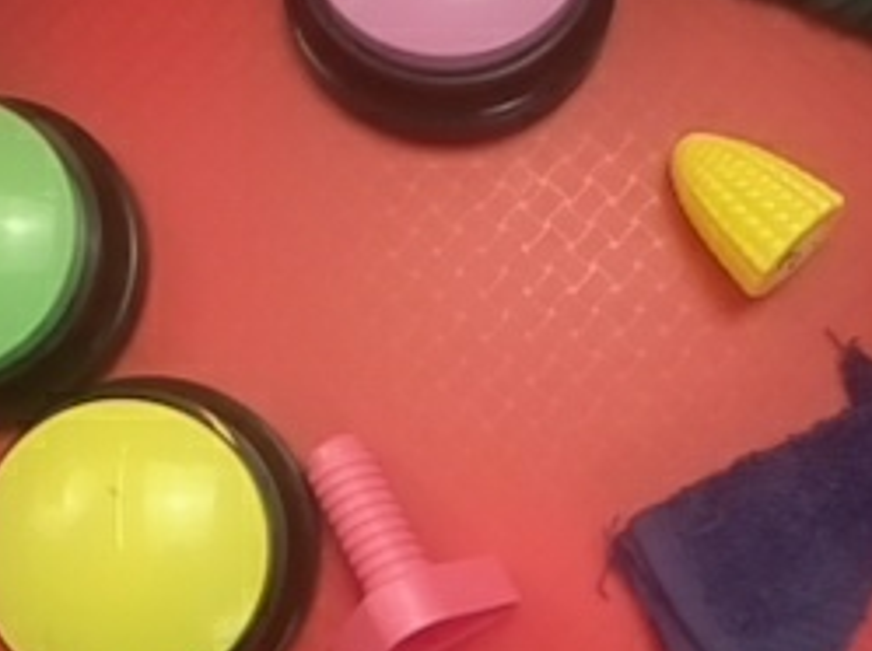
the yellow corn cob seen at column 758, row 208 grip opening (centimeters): 3
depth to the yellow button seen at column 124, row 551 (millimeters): 268
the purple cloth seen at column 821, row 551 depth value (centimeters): 28
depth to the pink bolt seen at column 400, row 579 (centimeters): 26
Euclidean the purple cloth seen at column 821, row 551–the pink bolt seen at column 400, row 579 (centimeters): 10
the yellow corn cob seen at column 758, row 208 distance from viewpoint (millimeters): 272
